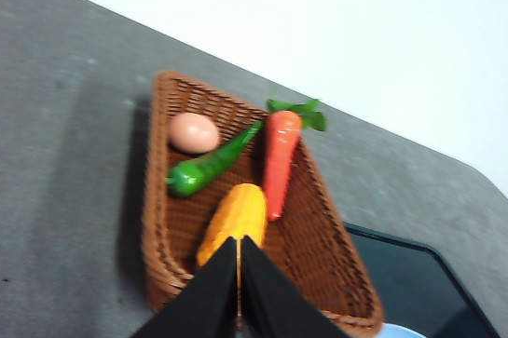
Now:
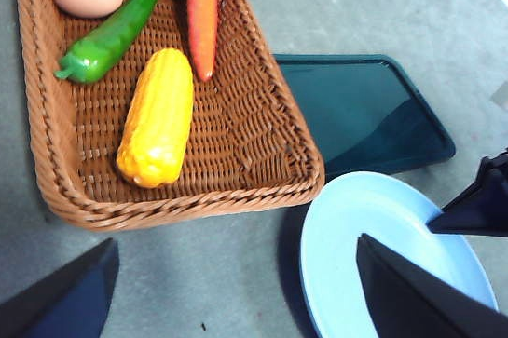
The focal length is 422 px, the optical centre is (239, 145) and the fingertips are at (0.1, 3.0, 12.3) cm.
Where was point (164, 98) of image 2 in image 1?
[244, 215]
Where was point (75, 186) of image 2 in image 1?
[172, 257]
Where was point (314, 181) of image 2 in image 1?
[373, 320]
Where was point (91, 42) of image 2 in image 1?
[193, 164]
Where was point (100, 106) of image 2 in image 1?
[183, 217]
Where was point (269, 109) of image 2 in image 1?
[330, 251]
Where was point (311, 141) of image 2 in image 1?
[371, 285]
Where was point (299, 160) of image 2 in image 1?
[358, 301]
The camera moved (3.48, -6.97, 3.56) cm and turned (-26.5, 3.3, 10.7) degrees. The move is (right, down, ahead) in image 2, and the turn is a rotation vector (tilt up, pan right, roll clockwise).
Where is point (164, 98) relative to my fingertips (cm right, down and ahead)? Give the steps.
Same point in image 1: (244, 215)
Lens distortion: small
Without the rotation = (244, 215) rotated by (26.5, -3.3, -10.7) degrees = (214, 17)
Shift in y = 17 − 98 = -81 px
Pixels from centre = 17 − 145 = -128 px
Depth = (focal length × move down − pixels from centre × move ahead) / shift = (422 × (-6.97) − (-128) × 3.56) / (-81) = (-2941.34 − (-455.68)) / (-81) = -2485.66 / (-81) = 30.7 cm
Right of the camera = (x − centre x) × depth / focal length = (164 − 239) × 30.7 / 422 = -5.5 cm
Down from the camera = (y − centre y) × depth / focal length = (98 − 145) × 30.7 / 422 = -3.4 cm
From the fingertips = (right, down, depth) − fingertips = (-5.5, -3.4, 30.7) − (0.1, 3.0, 12.3) = (-5.6, -6.4, 18.4) cm
Is that point where the fingertips would close? no
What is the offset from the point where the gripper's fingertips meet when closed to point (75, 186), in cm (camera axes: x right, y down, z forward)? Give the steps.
Same point in image 1: (172, 257)
Lens distortion: small
Without the rotation = (172, 257) rotated by (26.5, -3.3, -10.7) degrees = (152, 72)
Shift in y = 72 − 186 = -114 px
Pixels from centre = 72 − 145 = -73 px
Depth = (focal length × move down − pixels from centre × move ahead) / shift = (422 × (-6.97) − (-73) × 3.56) / (-114) = (-2941.34 − (-259.88)) / (-114) = -2681.46 / (-114) = 23.5 cm
Right of the camera = (x − centre x) × depth / focal length = (75 − 239) × 23.5 / 422 = -9.1 cm
Down from the camera = (y − centre y) × depth / focal length = (186 − 145) × 23.5 / 422 = 2.3 cm
From the fingertips = (right, down, depth) − fingertips = (-9.1, 2.3, 23.5) − (0.1, 3.0, 12.3) = (-9.2, -0.7, 11.2) cm
Is that point where the fingertips would close? no
